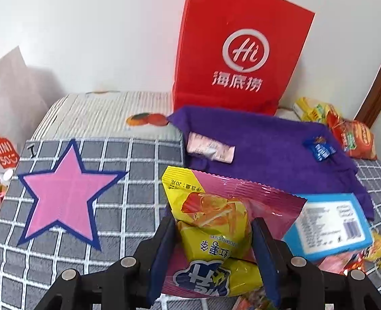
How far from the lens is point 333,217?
7.96 inches

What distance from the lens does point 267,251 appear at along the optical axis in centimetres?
7.8

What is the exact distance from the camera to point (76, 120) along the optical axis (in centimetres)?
36.5

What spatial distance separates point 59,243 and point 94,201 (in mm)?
76

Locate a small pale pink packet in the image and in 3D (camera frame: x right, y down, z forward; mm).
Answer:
(211,148), at (32, -10, 317)

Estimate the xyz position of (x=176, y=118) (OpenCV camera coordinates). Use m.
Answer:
(-0.024, -0.061, 0.346)

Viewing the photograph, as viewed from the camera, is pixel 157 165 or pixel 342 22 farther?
pixel 342 22

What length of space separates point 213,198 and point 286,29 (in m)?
0.34

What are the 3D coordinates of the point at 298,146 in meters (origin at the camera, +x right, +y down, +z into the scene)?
(0.226, -0.020, 0.392)

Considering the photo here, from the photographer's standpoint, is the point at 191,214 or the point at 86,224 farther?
the point at 86,224

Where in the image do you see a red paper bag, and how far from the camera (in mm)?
(239, 50), 319 mm

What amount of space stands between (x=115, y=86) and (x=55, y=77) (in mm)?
169

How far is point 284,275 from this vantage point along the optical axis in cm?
6.1

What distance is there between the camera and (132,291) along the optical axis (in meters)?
0.06

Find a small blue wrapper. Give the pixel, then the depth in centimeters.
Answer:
[320,149], 36.4 centimeters

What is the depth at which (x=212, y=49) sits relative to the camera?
0.32 m

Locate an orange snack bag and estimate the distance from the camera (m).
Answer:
(356, 139), 0.386 m

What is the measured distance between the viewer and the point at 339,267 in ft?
0.49

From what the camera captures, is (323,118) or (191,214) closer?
(191,214)

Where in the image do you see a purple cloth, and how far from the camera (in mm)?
[270, 148], 371 mm

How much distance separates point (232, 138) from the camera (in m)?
0.37

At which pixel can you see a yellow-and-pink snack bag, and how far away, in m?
(216, 232), 0.105 m

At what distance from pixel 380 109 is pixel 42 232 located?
0.97 metres
